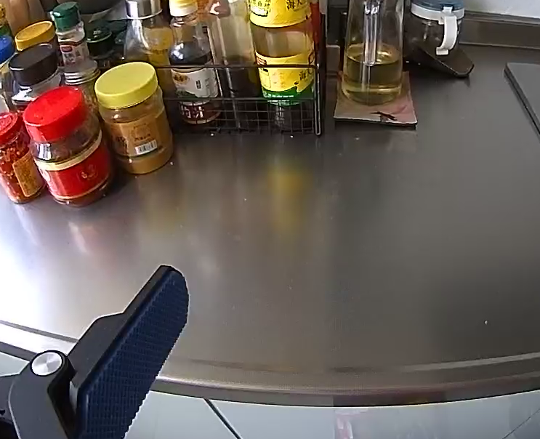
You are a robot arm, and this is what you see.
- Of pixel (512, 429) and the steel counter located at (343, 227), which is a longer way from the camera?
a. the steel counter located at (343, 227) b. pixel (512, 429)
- b. pixel (512, 429)
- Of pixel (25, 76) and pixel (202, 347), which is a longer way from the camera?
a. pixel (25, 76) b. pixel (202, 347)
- a. pixel (25, 76)
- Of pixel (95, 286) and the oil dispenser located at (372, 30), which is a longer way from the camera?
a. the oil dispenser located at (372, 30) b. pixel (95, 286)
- a. the oil dispenser located at (372, 30)
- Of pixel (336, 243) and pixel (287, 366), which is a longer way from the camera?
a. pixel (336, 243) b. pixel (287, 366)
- a. pixel (336, 243)
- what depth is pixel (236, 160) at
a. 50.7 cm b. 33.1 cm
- a. 50.7 cm
